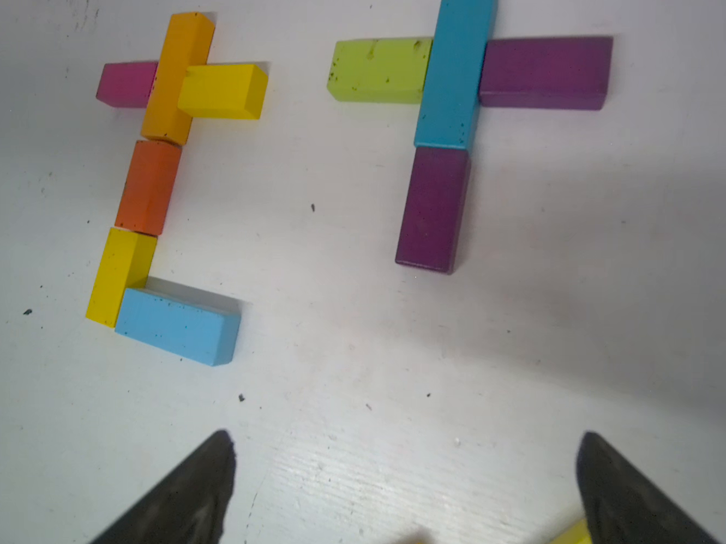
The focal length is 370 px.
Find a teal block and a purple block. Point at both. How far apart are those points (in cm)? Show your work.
Teal block: at (456, 65), depth ~ 19.6 cm
Purple block: at (545, 72), depth ~ 17.9 cm
Offset across the image ~ 4.2 cm
Depth offset = 19.6 - 17.9 = 1.7 cm
Distance = sqrt(offset across the image**2 + depth offset**2) = sqrt(4.2**2 + 1.7**2) = 4.5 cm
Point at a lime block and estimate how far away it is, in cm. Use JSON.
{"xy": [379, 70], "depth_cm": 20.8}
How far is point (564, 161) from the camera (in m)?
0.18
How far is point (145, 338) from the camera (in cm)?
23.1
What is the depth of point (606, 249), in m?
0.17
